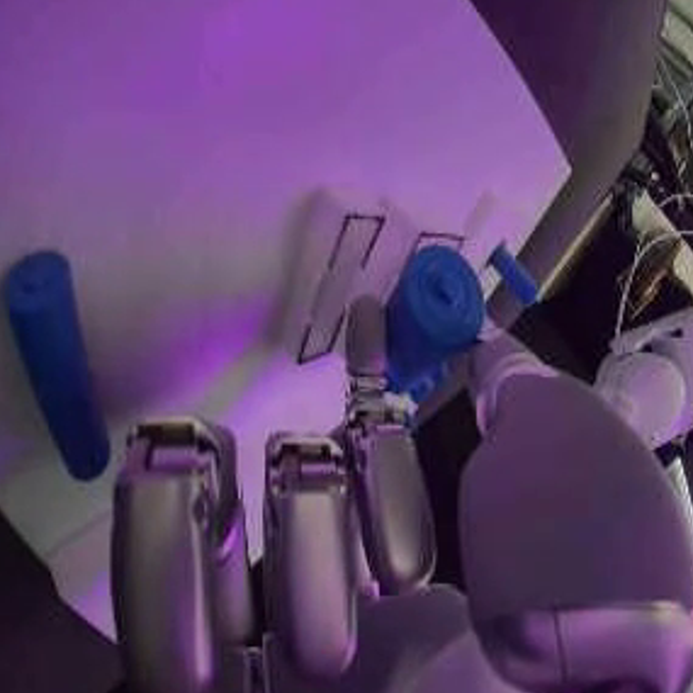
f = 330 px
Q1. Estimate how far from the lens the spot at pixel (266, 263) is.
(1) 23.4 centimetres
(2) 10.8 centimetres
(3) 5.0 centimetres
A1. (2)

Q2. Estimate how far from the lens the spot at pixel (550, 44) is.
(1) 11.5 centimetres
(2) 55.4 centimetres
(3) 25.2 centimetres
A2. (1)

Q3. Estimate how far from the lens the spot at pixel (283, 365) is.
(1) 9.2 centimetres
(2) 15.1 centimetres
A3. (2)

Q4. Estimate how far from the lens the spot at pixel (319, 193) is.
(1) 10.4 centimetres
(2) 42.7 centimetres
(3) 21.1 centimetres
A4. (1)

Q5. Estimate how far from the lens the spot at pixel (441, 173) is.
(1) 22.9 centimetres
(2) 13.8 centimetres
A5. (2)

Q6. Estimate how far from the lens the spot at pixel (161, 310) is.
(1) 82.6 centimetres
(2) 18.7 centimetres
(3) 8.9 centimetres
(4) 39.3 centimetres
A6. (3)

